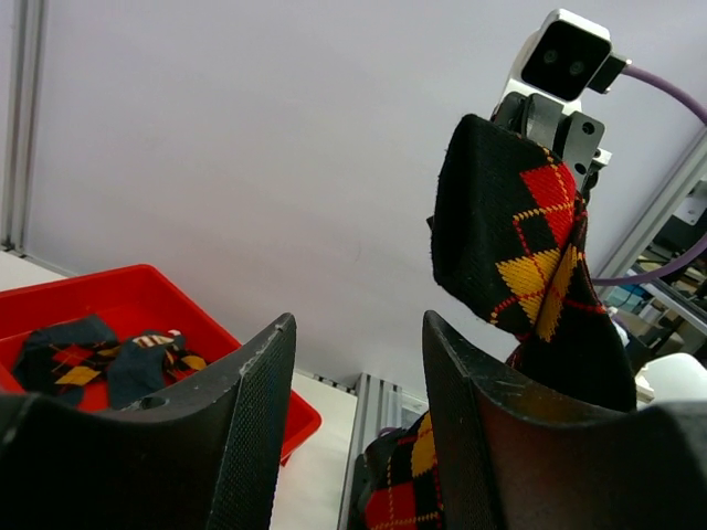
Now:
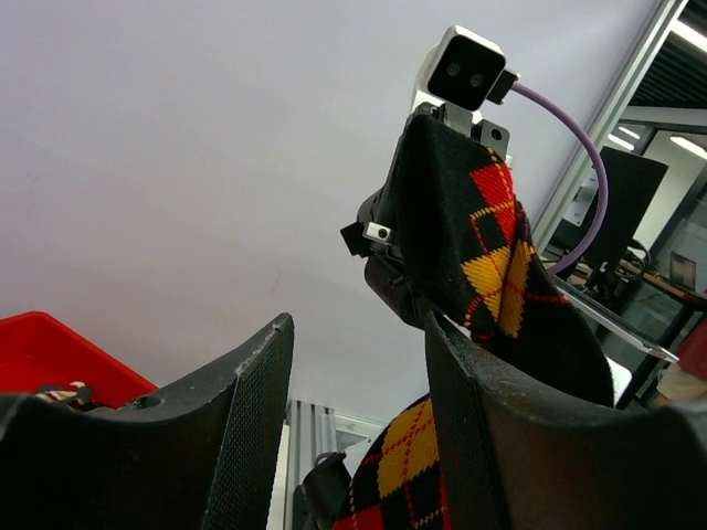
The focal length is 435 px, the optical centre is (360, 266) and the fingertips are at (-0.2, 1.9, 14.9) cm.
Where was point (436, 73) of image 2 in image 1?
[531, 61]
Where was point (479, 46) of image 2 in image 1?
[581, 32]
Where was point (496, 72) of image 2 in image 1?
[600, 59]
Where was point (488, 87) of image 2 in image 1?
[590, 75]
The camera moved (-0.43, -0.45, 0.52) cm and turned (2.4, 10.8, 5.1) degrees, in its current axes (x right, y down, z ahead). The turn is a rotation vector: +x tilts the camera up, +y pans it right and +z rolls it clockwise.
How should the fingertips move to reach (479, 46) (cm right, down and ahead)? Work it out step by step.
Same point in image 1: (581, 32)
Lens distortion: too large to triangulate
Depth ~ 27.5 cm
Right of the camera ~ 7.7 cm
Down from the camera ~ -14.1 cm
From the fingertips = (right, down, depth) - fingertips = (7.7, -14.1, 27.5) - (-0.2, 1.9, 14.9) = (7.9, -16.0, 12.6) cm
Between the fingers? no
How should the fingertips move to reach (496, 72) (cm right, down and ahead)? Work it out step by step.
Same point in image 1: (600, 59)
Lens distortion: too large to triangulate
Depth ~ 28.7 cm
Right of the camera ~ 9.1 cm
Down from the camera ~ -13.0 cm
From the fingertips = (right, down, depth) - fingertips = (9.1, -13.0, 28.7) - (-0.2, 1.9, 14.9) = (9.3, -14.9, 13.8) cm
Between the fingers? no
